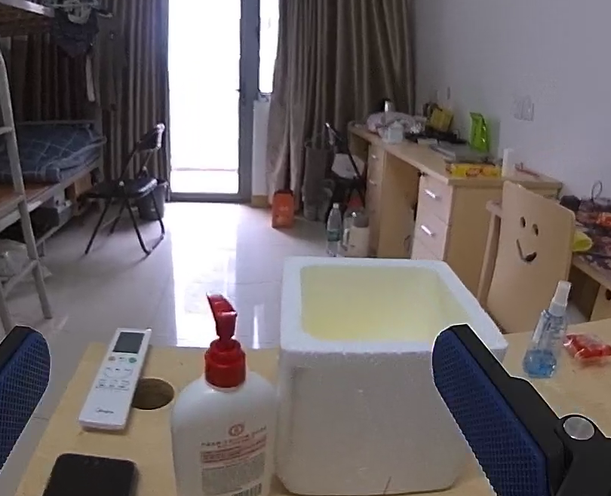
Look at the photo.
### The point at (80, 10) — depth?
2.32 m.

### The point at (523, 270) or the point at (271, 194), farther from camera?
The point at (271, 194).

### Which is closest to the camera between the point at (337, 493) and the point at (426, 194)?
The point at (337, 493).

### Which is further off, the point at (66, 485) or the point at (403, 74)?
The point at (403, 74).

### Any idea how far the point at (426, 194) is from the point at (523, 270)?
0.87 m.

### How far is the point at (403, 74) to the point at (271, 194)?
1.47 m.

